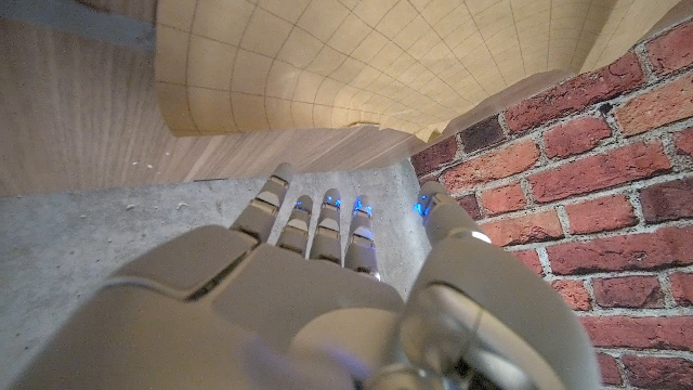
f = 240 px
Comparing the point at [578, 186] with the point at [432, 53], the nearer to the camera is the point at [432, 53].
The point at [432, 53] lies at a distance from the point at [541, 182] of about 415 mm.
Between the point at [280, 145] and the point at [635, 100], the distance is 568 mm.
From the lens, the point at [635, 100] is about 394 mm away.
